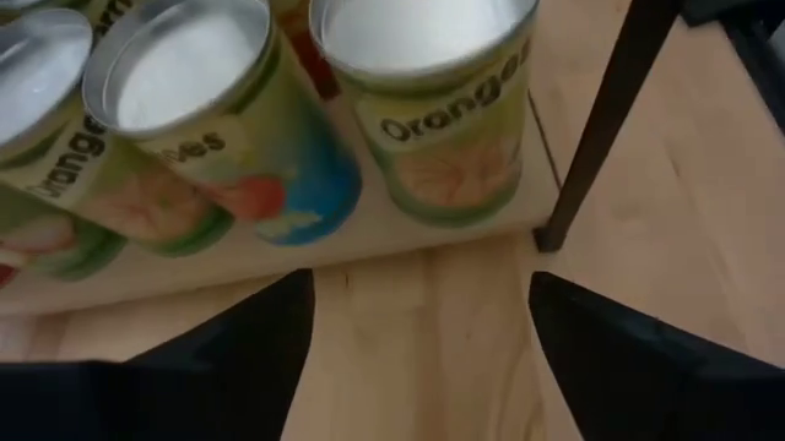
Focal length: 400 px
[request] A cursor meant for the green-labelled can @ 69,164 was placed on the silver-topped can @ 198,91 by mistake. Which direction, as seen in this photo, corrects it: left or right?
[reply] left
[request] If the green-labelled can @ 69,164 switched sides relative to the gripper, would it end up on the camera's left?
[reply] no
